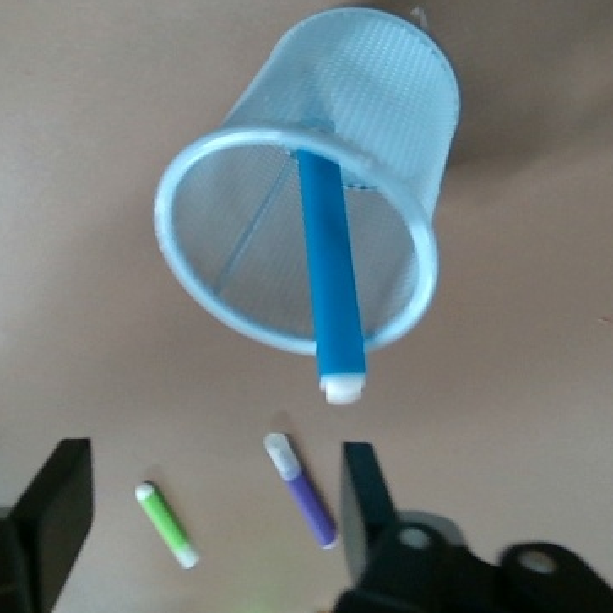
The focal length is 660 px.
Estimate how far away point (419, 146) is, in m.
0.199
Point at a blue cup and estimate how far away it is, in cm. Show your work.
Pixel: (228, 191)
Edges: (228, 325), (443, 54)
Size in pixels = sqrt((443 - 228)^2 + (325 - 54)^2) = 346 px
Physical size: about 12.7 cm
Depth = focal length * physical size / size in pixels = 660 * 12.7 / 346 = 24.2 cm
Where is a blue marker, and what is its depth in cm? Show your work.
Pixel: (330, 274)
Edges: (309, 278), (353, 274)
Size in pixels = sqrt((353 - 309)^2 + (278 - 274)^2) = 44 px
Physical size: about 1.4 cm
Depth = focal length * physical size / size in pixels = 660 * 1.4 / 44 = 21.0 cm
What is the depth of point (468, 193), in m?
0.280
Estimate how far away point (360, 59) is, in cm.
21.2
